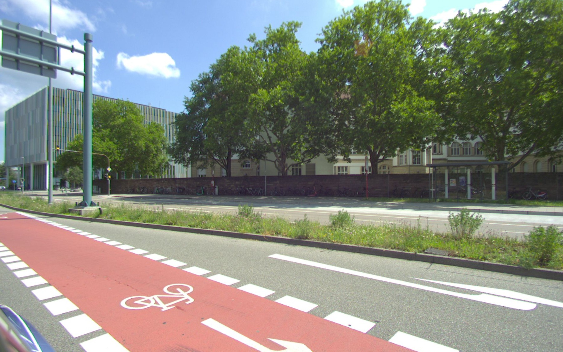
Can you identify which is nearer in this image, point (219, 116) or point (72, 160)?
point (219, 116)

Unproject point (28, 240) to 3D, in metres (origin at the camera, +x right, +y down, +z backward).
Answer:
(-6.56, 1.61, -7.93)

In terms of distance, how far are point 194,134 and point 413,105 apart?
872 inches

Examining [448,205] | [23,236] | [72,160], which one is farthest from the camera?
[72,160]

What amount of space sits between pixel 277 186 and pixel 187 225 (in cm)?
2567

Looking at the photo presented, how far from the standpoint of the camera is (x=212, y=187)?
38613 millimetres

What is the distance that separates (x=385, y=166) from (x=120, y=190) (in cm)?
4701

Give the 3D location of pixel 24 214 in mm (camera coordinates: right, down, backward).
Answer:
(-12471, 1799, -14880)

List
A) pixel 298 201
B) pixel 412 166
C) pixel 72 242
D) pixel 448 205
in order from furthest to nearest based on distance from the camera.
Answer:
pixel 412 166, pixel 298 201, pixel 448 205, pixel 72 242

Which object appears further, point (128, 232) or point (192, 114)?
point (192, 114)

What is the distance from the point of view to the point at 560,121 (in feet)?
89.4

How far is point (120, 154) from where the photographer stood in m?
48.4

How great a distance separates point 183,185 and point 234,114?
15.1 meters

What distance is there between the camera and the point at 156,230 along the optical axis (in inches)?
361

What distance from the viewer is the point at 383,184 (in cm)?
3013

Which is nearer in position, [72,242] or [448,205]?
[72,242]

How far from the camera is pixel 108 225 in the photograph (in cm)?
1031

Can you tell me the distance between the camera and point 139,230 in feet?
30.3

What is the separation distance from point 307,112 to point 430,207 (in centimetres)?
1271

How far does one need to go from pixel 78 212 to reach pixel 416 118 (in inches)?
849

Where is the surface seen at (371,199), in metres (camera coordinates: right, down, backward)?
(7.22, 1.84, -25.20)

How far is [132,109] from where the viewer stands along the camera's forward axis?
174ft

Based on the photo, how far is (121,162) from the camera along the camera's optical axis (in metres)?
56.9
